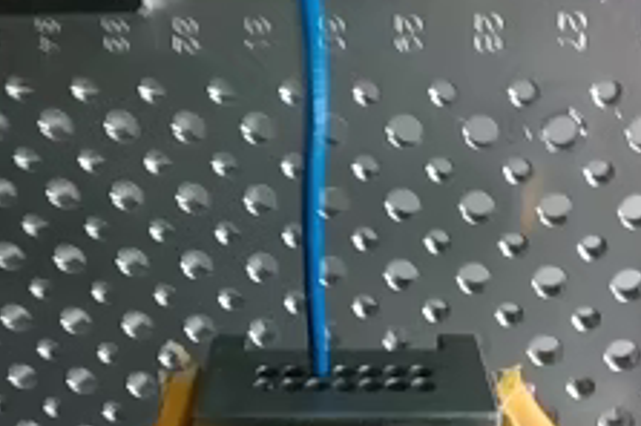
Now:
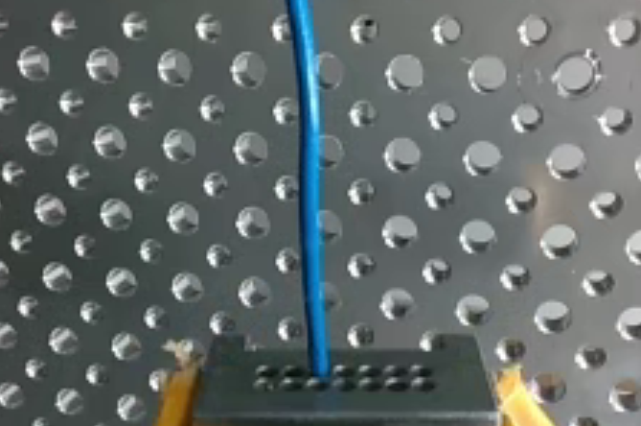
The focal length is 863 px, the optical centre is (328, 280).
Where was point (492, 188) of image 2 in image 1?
[487, 233]
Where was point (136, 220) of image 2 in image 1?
[152, 267]
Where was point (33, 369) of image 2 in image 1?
[51, 407]
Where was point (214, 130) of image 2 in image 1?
[225, 184]
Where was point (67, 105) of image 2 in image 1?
[87, 162]
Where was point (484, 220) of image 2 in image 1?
[479, 262]
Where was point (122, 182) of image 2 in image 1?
[138, 232]
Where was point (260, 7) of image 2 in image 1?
[268, 71]
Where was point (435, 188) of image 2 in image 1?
[433, 234]
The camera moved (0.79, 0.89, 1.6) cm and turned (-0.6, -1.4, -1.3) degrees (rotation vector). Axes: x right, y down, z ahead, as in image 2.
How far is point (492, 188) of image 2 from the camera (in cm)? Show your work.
Same point in image 1: (487, 233)
Lens distortion: small
With the camera's turn undone = (487, 233) rotated by (0.6, 1.4, 1.3) degrees = (510, 228)
Parallax in y = 228 - 188 = 40 px
Pixels from centre = 228 - 280 = -52 px
Depth = (focal length * move down - pixels from centre * move ahead) / parallax = (863 * 0.89 - (-52) * 1.6) / 40 = (768.07 - (-83.2)) / 40 = 851.27 / 40 = 21.3 cm
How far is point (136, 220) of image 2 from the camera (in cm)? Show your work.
Same point in image 1: (152, 267)
Lens distortion: small
With the camera's turn undone = (152, 267) rotated by (0.6, 1.4, 1.3) degrees = (174, 254)
Parallax in x = 174 - 136 = 38 px
Pixels from centre = 174 - 328 = -154 px
Depth = (focal length * move right - pixels from centre * move ahead) / parallax = (863 * 0.79 - (-154) * 1.6) / 38 = (681.77 - (-246.4)) / 38 = 928.17 / 38 = 24.4 cm
